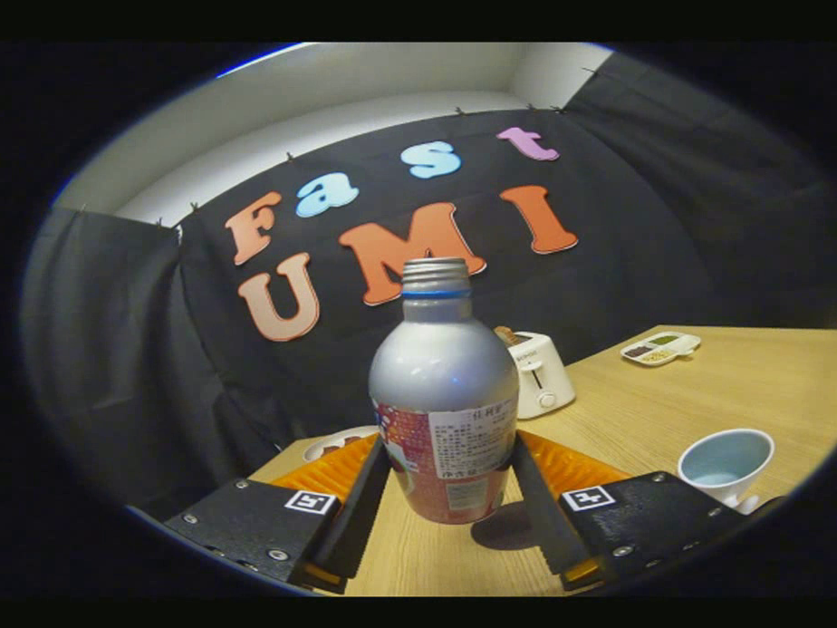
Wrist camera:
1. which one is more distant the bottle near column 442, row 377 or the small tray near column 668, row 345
The small tray
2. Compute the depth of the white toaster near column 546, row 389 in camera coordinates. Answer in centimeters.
47.9 centimeters
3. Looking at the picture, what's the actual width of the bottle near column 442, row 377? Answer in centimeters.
6.0 centimeters
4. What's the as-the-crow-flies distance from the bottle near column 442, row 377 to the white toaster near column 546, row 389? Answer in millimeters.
429 millimeters
